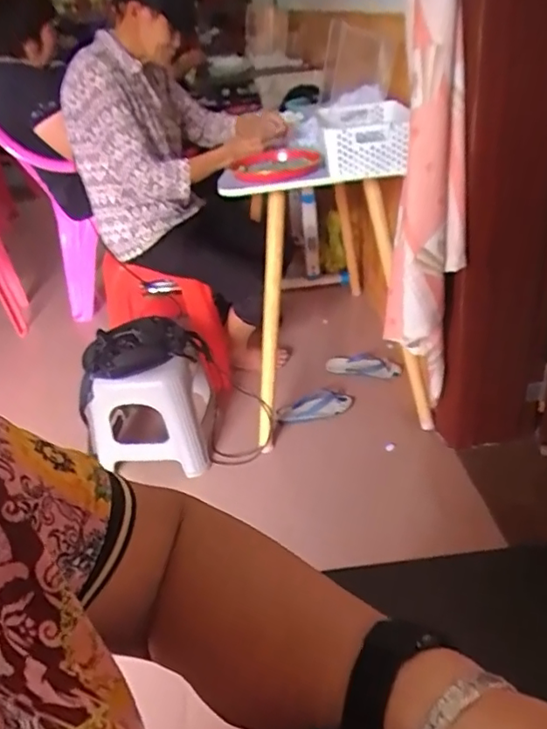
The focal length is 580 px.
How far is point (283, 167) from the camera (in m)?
1.39
